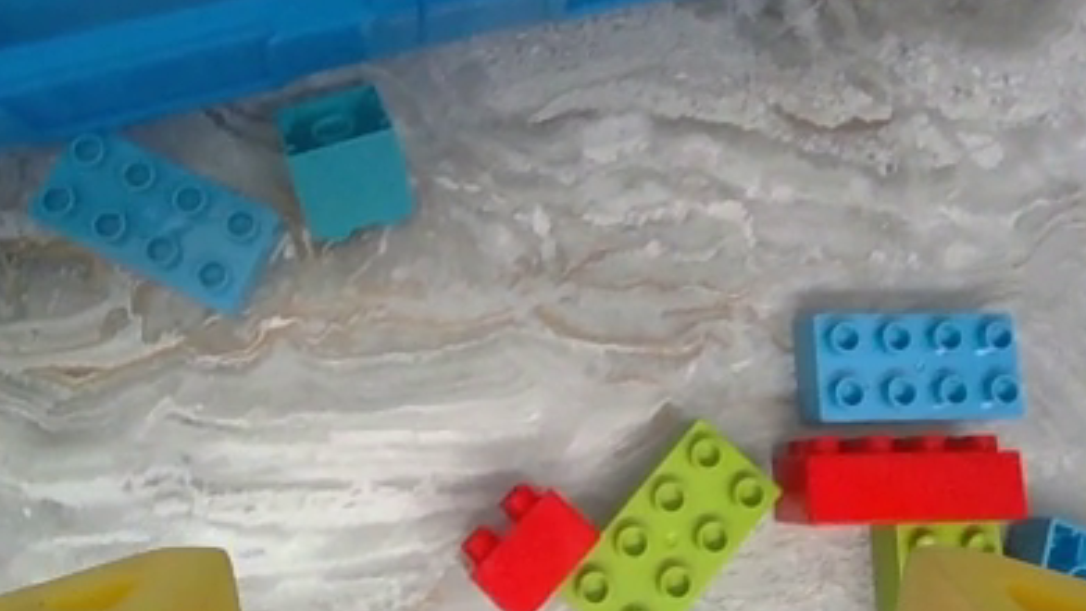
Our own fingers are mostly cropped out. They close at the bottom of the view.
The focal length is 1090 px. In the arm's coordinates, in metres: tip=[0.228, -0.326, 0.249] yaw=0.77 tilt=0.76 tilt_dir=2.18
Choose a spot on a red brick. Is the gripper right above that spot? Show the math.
Red brick: at (901, 481)
Where the gripper would land: (444, 554)
Gap right in the image: about 0.123 m
Gap up in the image: about 0.020 m
Image right, in the arm's axes = (cos(yaw), sin(yaw)) = (cos(0.77), sin(0.77)) = (0.718, 0.696)
Image up, in the arm's axes = (-sin(yaw), cos(yaw)) = (-0.696, 0.718)
Move = gap right * image right + gap up * image up = 0.123 * (0.718, 0.696) + 0.020 * (-0.696, 0.718) = (0.074, 0.100) m
New position = tip + move = (0.228, -0.326) + (0.074, 0.100) = (0.302, -0.226) m
Length of the move = sqrt(0.074^2 + 0.100^2) = 0.124 m
Lined up (within 0.02 m)? 0.124 >= 0.02, so no
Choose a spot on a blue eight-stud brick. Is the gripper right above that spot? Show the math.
Blue eight-stud brick: at (915, 365)
Where the gripper would land: (444, 554)
Gap right in the image: about 0.136 m
Gap up in the image: about 0.054 m
Image right, in the arm's axes = (cos(yaw), sin(yaw)) = (cos(0.77), sin(0.77)) = (0.718, 0.696)
Image up, in the arm's axes = (-sin(yaw), cos(yaw)) = (-0.696, 0.718)
Move = gap right * image right + gap up * image up = 0.136 * (0.718, 0.696) + 0.054 * (-0.696, 0.718) = (0.060, 0.133) m
New position = tip + move = (0.228, -0.326) + (0.060, 0.133) = (0.288, -0.193) m
Length of the move = sqrt(0.060^2 + 0.133^2) = 0.146 m
Lined up (within 0.02 m)? 0.146 >= 0.02, so no
